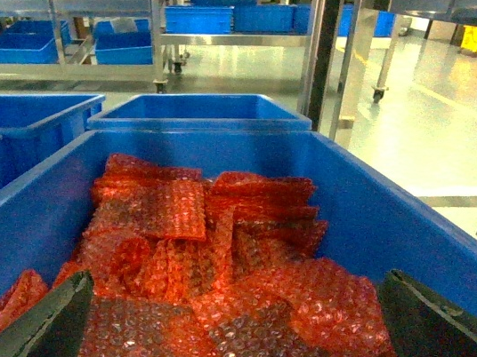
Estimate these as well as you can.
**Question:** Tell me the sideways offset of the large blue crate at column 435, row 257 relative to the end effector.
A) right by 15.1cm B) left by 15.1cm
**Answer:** A) right by 15.1cm

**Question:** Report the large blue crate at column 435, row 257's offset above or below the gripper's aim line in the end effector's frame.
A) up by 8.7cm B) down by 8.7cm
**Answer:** B) down by 8.7cm

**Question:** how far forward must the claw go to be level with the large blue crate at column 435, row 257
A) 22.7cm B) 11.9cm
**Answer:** B) 11.9cm

